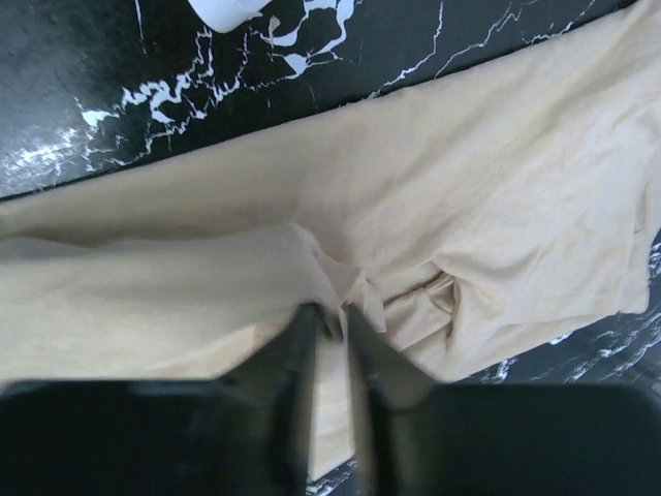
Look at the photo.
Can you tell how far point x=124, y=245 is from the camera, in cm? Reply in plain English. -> Relative to the camera, point x=124, y=245 sits at a depth of 15.8 centimetres.
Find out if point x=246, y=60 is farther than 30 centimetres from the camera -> No.
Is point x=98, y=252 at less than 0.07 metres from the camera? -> No.
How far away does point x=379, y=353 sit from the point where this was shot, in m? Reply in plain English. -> Point x=379, y=353 has a depth from the camera of 0.091 metres.
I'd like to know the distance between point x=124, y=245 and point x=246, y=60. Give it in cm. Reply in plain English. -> Measured point to point, point x=124, y=245 and point x=246, y=60 are 8.8 centimetres apart.
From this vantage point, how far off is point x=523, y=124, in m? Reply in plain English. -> The camera sees point x=523, y=124 at a depth of 0.225 metres.
